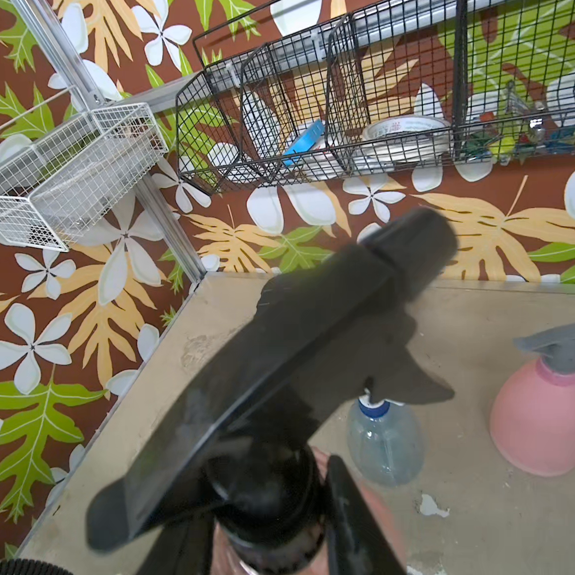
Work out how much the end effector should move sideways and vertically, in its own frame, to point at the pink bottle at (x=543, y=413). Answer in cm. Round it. It's 26 centimeters to the right and 15 centimeters down.
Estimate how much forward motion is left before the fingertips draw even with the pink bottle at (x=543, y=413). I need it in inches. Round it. Looks like 7 inches.
